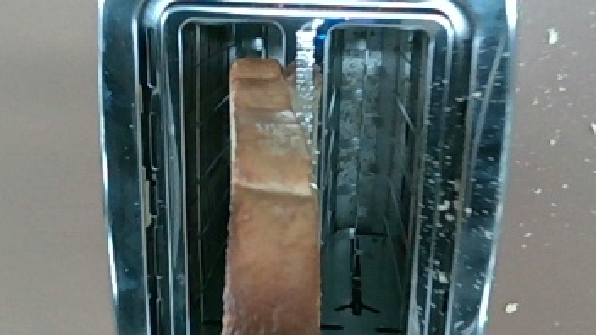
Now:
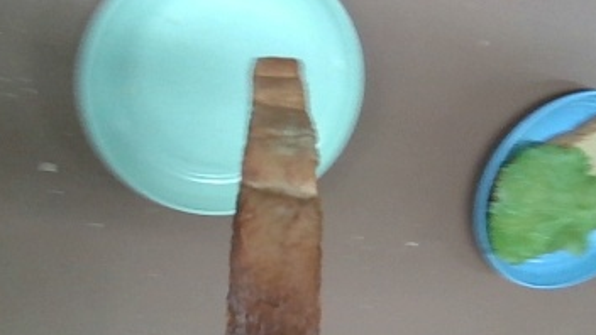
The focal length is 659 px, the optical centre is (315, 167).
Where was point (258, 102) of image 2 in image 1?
moved
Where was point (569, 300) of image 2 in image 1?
out of view
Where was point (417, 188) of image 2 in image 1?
out of view
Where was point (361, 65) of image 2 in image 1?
out of view
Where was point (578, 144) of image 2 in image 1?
out of view
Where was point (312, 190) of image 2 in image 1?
moved
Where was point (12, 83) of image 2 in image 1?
out of view
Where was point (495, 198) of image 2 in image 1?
out of view
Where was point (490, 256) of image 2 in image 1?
out of view
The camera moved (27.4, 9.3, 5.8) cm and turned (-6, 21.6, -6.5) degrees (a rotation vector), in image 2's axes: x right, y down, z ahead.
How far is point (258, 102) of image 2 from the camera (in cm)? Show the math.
Same point in image 1: it moved, so can't triangulate
Estimated depth ≈ 15.5 cm
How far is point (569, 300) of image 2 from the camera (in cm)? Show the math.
Same point in image 1: out of view, so can't triangulate
Estimated depth ≈ 68.3 cm
